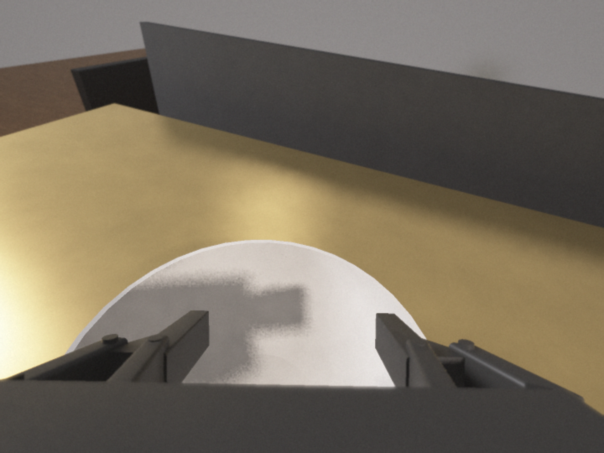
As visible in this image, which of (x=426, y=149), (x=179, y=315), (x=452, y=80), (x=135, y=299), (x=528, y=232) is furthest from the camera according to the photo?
(x=426, y=149)

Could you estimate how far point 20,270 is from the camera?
0.838 ft

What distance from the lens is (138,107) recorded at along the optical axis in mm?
1492

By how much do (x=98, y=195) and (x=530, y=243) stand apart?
1.753 feet

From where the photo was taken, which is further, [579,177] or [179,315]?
[579,177]

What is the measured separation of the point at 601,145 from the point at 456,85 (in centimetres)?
23.7

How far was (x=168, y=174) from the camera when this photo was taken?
400mm

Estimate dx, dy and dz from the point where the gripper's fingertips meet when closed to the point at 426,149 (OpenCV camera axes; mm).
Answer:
(240, -192, 413)

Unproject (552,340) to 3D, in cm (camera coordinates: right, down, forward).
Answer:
(21.9, 9.9, 25.1)

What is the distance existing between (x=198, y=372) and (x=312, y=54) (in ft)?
1.742

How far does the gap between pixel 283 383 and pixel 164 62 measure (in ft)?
2.318

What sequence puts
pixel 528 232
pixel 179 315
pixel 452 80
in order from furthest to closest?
pixel 452 80
pixel 528 232
pixel 179 315

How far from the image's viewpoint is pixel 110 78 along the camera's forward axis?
51.53 inches

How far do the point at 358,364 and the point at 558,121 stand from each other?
1.674 ft

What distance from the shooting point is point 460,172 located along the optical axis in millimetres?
544

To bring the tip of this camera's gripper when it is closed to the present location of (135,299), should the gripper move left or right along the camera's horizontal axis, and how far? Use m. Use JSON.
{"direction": "left", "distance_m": 0.098}

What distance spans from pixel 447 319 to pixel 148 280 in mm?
245

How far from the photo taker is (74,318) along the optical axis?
226 mm

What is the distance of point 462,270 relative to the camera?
308 millimetres

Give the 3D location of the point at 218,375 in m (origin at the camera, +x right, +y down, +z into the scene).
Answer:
(-0.058, 0.103, 0.199)

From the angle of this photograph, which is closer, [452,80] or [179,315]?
[179,315]

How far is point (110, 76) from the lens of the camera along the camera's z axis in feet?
4.287

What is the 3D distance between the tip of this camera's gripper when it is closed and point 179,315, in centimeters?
11.0

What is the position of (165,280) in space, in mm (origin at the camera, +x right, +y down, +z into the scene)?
(-91, 36, 192)

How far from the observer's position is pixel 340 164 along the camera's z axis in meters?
0.473
